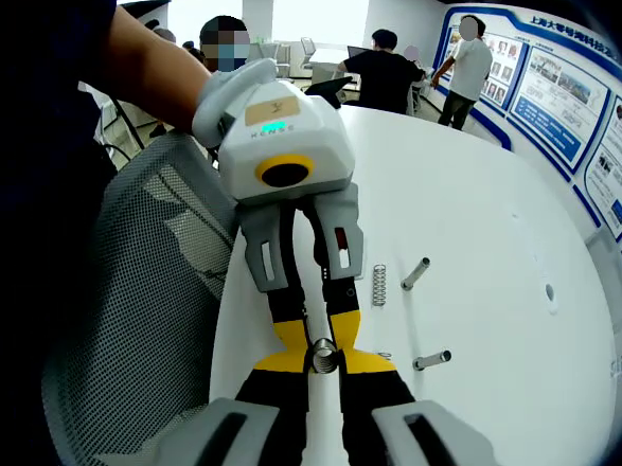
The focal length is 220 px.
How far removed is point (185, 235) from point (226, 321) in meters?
0.115

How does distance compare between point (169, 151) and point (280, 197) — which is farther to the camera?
point (169, 151)

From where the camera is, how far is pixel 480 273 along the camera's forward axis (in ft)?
0.896

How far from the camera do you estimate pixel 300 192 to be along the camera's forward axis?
0.138 metres

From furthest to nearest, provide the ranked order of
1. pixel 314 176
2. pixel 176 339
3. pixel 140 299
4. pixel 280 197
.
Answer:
1. pixel 176 339
2. pixel 140 299
3. pixel 280 197
4. pixel 314 176

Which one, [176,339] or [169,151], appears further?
[169,151]

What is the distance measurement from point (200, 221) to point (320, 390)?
24.8cm

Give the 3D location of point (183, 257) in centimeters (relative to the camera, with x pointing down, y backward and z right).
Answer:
(2.8, -23.9, -15.4)

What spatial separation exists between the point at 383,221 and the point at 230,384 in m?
0.300

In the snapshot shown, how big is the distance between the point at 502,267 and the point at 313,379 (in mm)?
356

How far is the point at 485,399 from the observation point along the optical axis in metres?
0.153

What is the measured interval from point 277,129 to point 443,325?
0.276 m

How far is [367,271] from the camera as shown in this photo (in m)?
0.274

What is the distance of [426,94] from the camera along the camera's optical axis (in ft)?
10.484

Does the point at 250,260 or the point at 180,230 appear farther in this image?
the point at 180,230

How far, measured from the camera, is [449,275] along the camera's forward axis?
0.889 feet

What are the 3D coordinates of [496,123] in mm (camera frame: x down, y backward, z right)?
(-1408, -1794, 2240)

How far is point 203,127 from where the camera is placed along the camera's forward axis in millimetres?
95

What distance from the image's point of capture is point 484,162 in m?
0.524

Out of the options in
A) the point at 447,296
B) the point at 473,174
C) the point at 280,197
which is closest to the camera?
the point at 280,197

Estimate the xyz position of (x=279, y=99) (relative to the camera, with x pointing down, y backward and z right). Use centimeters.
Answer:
(-6.2, -9.0, -1.6)

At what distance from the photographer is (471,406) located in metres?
0.152

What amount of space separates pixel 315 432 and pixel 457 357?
7.32 inches
